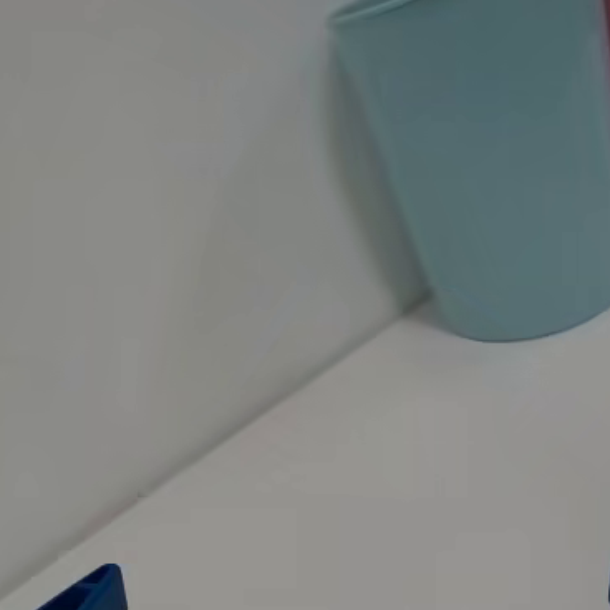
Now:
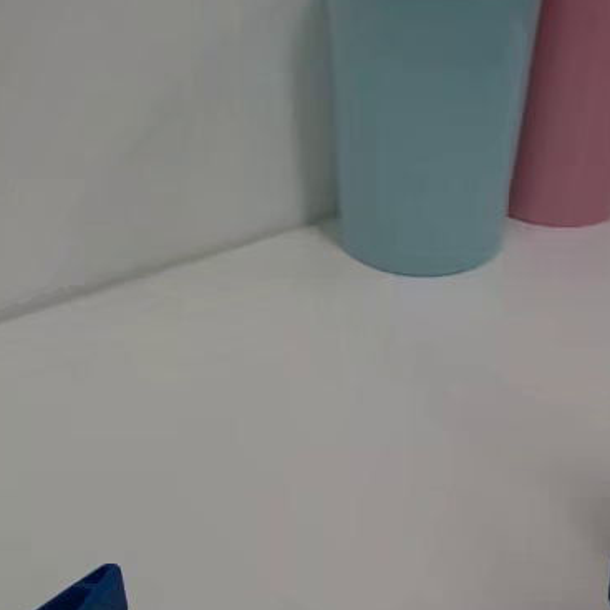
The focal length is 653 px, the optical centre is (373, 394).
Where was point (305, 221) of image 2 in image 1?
[396, 311]
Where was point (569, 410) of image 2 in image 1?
out of view
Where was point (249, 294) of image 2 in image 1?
[352, 416]
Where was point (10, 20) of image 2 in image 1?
[20, 209]
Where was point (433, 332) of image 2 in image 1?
[587, 401]
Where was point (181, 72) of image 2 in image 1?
[212, 198]
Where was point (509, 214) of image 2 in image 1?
out of view
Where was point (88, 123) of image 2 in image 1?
[130, 286]
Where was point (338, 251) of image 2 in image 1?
[442, 333]
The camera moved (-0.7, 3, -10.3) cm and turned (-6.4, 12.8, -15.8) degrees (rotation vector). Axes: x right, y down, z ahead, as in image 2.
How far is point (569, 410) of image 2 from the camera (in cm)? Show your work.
In image 1: out of view, so can't triangulate
Depth: about 42.0 cm
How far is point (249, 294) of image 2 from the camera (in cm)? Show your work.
In image 1: (352, 416)
Lens distortion: small
Without the rotation = (352, 416) rotated by (6.4, -12.8, 15.8) degrees = (209, 316)
Parallax in x = 209 - 249 = -40 px
Pixels from centre = 209 - 373 = -164 px
Depth = (focal length * move right - pixels from centre * move ahead) / parallax = (653 * (-0.7) - (-164) * (-10.3)) / (-40) = (-457.1 - 1689.2) / (-40) = -2146.3 / (-40) = 53.7 cm
